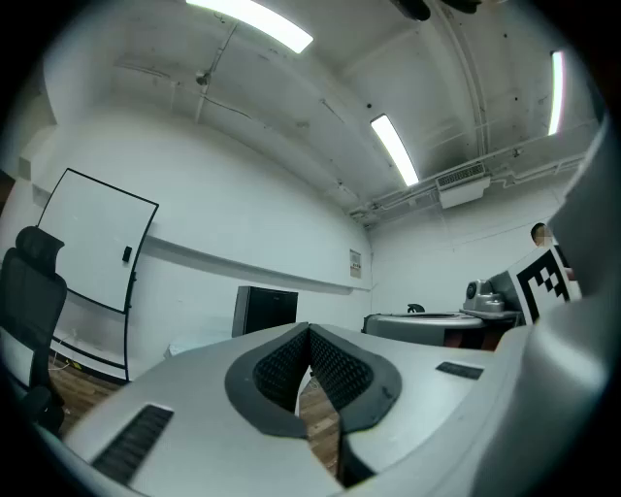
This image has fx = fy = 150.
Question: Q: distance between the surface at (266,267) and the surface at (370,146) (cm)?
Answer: Around 219.0 centimetres.

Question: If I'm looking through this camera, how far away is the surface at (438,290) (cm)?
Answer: Roughly 205.8 centimetres.

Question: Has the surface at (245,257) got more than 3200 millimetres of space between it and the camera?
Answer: no

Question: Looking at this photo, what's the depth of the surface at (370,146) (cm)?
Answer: 179.4 centimetres.

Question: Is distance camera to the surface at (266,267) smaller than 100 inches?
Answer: yes

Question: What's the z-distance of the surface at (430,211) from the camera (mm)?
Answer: Roughly 2485 millimetres.

